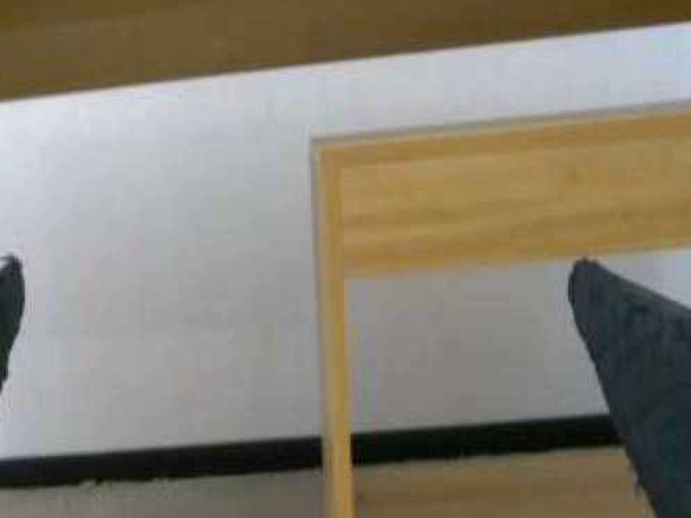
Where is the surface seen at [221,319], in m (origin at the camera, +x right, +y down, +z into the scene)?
(-0.243, 0.089, 1.289)

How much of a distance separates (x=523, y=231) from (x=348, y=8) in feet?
1.10

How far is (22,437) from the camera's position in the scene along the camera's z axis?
4.232 feet

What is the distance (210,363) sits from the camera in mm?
1299

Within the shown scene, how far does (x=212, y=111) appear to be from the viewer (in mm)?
1225

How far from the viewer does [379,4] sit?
0.85 m

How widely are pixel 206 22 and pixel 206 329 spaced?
55.8cm

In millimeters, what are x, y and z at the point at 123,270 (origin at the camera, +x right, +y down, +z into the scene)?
(-430, 15, 1256)

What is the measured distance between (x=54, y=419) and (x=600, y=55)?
44.76 inches

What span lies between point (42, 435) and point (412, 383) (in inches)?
29.28

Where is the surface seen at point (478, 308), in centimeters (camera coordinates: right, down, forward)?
(22.9, 6.7, 124.0)

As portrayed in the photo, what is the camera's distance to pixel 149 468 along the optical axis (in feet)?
4.33

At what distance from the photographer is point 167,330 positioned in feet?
4.21

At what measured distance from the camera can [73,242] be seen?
124.0 centimetres

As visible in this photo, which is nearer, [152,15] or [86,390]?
[152,15]

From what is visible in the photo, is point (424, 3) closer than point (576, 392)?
Yes

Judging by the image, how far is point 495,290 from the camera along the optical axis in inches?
48.68

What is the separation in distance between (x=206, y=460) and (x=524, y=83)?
79.6 cm

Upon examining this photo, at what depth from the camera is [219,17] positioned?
33.36 inches

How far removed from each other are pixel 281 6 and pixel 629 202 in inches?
17.17

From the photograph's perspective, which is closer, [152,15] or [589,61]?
[152,15]
